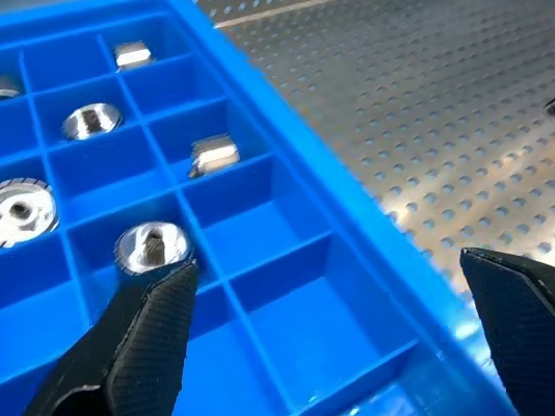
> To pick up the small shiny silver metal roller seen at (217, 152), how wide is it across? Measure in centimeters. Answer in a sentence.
The real-world width of the small shiny silver metal roller seen at (217, 152) is close to 2.4 cm.
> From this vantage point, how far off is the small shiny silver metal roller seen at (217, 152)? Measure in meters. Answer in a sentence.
The distance between the lens and the small shiny silver metal roller seen at (217, 152) is 0.211 m.
